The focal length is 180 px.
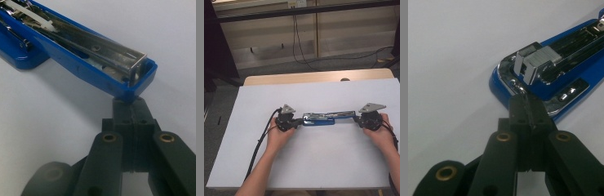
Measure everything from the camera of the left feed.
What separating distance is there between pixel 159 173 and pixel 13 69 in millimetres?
126

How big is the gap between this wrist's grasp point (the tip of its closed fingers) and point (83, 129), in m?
0.03

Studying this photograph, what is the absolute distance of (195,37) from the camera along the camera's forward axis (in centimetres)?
16.9

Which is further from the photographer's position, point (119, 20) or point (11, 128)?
point (119, 20)

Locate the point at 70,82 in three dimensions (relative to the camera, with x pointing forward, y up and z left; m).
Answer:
(0.136, 0.012, 0.020)

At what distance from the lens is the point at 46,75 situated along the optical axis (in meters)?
0.14

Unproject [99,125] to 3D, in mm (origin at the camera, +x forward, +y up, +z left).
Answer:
(118, -18, -1)

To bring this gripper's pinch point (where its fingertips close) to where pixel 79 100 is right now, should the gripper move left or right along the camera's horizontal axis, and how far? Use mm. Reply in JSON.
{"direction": "left", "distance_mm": 30}

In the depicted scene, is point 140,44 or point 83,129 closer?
point 83,129

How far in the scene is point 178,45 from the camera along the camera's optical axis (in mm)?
162

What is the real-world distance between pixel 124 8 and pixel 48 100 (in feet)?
0.43

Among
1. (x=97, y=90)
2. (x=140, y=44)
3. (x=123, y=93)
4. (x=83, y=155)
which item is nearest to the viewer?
(x=123, y=93)

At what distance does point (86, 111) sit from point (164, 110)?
2.21 inches

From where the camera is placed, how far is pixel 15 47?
0.449 feet

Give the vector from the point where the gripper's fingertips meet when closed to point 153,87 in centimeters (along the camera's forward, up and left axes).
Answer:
(2.4, 1.6, -2.6)

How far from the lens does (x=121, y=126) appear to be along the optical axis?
0.251 feet

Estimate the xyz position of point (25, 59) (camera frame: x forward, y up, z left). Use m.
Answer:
(0.133, 0.028, 0.053)

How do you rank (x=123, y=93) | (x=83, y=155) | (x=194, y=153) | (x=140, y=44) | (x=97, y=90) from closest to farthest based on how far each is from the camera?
1. (x=194, y=153)
2. (x=123, y=93)
3. (x=83, y=155)
4. (x=97, y=90)
5. (x=140, y=44)

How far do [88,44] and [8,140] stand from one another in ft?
0.25

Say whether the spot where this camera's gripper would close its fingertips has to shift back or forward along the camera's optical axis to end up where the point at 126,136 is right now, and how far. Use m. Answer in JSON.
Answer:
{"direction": "back", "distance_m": 0.034}

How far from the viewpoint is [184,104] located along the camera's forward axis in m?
0.13

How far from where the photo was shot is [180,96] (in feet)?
0.43

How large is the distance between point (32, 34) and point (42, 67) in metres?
0.03

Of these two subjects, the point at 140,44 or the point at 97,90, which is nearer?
the point at 97,90

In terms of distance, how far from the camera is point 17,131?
11.5 cm

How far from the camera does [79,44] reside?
0.10m

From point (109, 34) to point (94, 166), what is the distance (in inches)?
5.39
